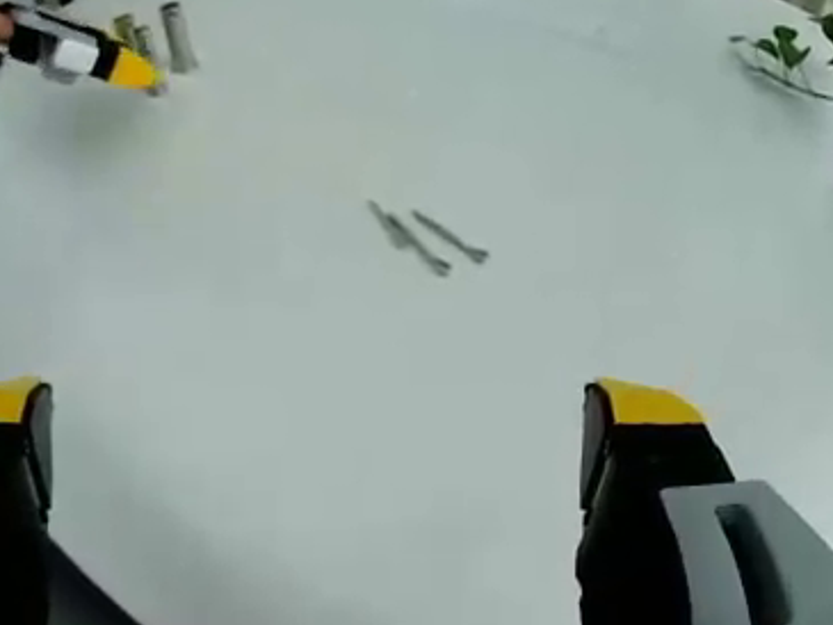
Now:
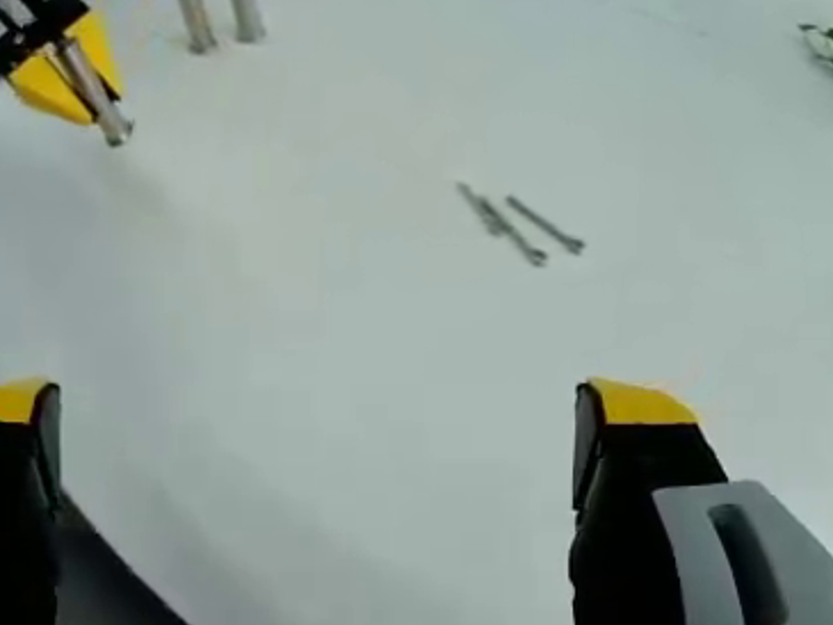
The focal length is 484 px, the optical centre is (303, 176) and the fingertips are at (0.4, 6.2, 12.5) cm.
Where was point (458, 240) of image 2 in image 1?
[365, 253]
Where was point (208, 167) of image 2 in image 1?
[141, 193]
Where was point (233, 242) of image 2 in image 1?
[163, 262]
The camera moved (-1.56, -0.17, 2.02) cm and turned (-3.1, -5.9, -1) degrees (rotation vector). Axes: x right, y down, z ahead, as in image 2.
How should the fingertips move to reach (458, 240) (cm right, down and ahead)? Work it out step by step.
In image 1: (365, 253)
Lens distortion: too large to triangulate
Depth ≈ 23.6 cm
Right of the camera ≈ 7.9 cm
Down from the camera ≈ 3.3 cm
Offset = (right, down, depth) − fingertips = (7.9, 3.3, 23.6) − (0.4, 6.2, 12.5) = (7.5, -2.9, 11.1) cm
If I closed now, would that point be between the fingertips? no
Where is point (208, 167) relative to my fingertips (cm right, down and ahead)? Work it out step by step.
In image 1: (141, 193)
Lens distortion: too large to triangulate
Depth ≈ 30.5 cm
Right of the camera = (x − centre x) × depth ÷ focal length = (208 − 303) × 30.5 ÷ 484 = -6.0 cm
Down from the camera = (y − centre y) × depth ÷ focal length = (167 − 176) × 30.5 ÷ 484 = -0.6 cm
Offset = (right, down, depth) − fingertips = (-6.0, -0.6, 30.5) − (0.4, 6.2, 12.5) = (-6.4, -6.8, 18.0) cm
If I closed now, would that point be between the fingertips? no
